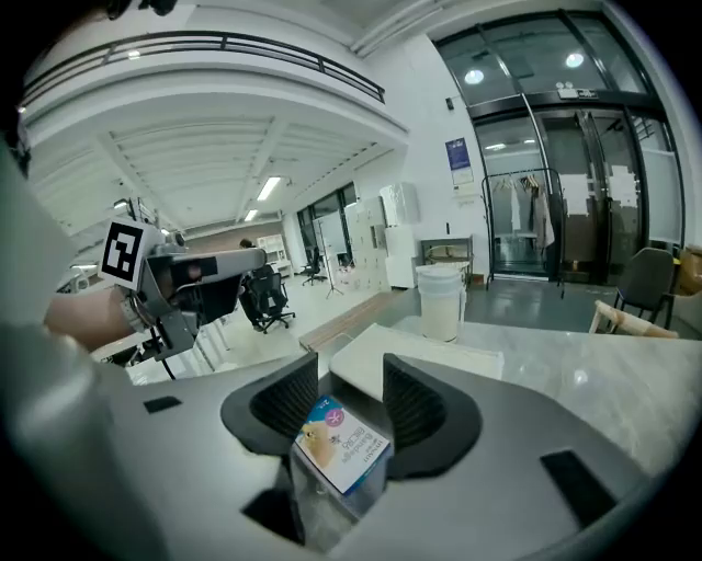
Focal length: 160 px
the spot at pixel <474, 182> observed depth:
1.76 meters
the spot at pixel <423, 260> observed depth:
2.41 meters
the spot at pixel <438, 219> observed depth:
2.31 meters
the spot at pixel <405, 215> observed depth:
2.35 meters
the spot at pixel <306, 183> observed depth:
3.92 meters
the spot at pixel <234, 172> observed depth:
2.27 meters
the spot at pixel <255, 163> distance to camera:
2.16 meters
